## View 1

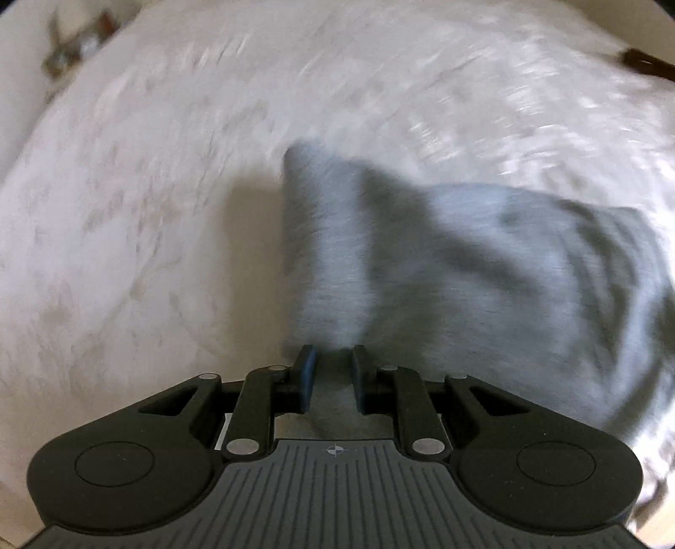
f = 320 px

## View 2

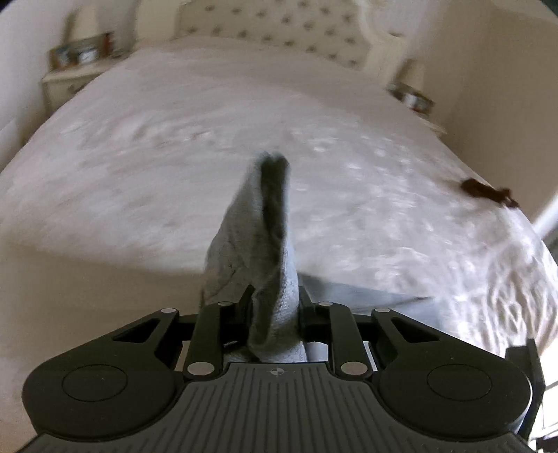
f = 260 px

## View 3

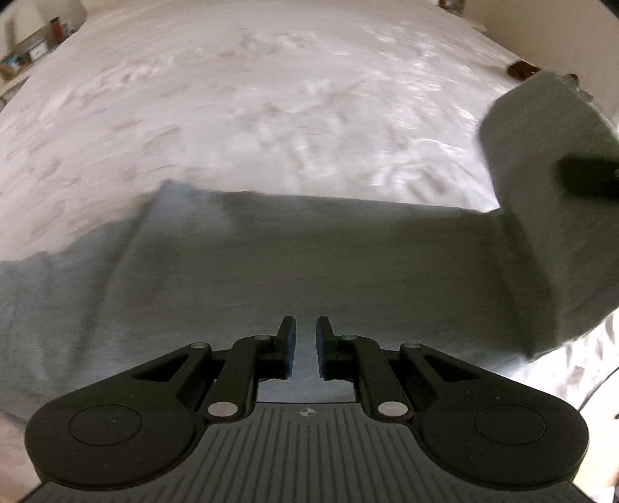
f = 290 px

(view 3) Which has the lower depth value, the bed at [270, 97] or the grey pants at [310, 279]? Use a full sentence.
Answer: Between the grey pants at [310, 279] and the bed at [270, 97], the nearer to the camera turns out to be the grey pants.
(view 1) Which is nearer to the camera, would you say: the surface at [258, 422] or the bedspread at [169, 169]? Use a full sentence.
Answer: Checking the surface at [258, 422] against the bedspread at [169, 169], the one with less depth is the surface at [258, 422].
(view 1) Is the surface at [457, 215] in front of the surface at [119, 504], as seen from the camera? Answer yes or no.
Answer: no
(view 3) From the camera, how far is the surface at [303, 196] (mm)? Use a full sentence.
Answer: The camera sees the surface at [303, 196] at a depth of 295 mm.
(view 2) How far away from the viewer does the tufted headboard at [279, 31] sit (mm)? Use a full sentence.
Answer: The tufted headboard at [279, 31] sits 1372 mm from the camera.
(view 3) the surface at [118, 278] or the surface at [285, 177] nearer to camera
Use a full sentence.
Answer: In the comparison between the surface at [118, 278] and the surface at [285, 177], the closer to the camera is the surface at [118, 278].
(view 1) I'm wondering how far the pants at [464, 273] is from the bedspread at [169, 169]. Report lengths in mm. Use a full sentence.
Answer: As the crow flies, the bedspread at [169, 169] to the pants at [464, 273] is 269 mm.
